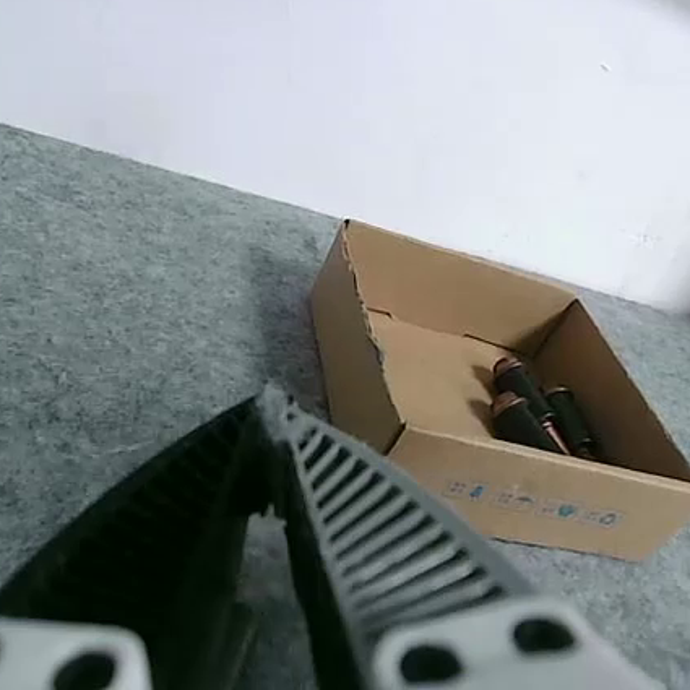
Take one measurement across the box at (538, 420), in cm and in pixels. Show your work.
Actual size ≈ 20.1 cm
Opposite edges: (325, 265), (682, 525)
Size in the image = √((682 - 325)² + (525 - 265)²) = 442 px
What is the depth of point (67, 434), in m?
0.27
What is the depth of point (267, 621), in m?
0.24
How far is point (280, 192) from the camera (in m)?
0.49
